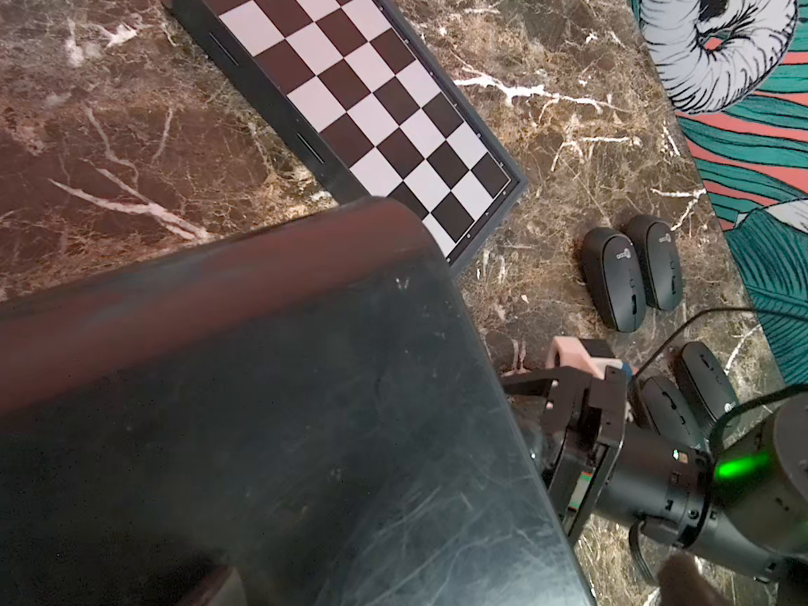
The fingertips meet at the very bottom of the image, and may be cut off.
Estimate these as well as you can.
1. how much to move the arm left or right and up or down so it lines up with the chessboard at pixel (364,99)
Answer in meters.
0.057 metres left, then 0.068 metres up
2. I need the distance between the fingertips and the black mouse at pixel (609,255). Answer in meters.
0.377 metres
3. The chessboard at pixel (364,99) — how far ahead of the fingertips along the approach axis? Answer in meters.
0.290 metres
